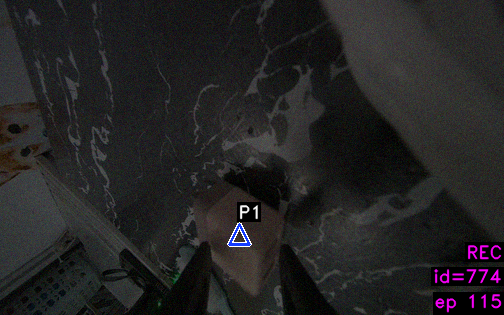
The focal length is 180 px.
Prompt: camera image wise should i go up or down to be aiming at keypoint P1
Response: up

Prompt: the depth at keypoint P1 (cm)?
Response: 8.2

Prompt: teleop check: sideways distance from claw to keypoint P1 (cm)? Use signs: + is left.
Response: +0.3

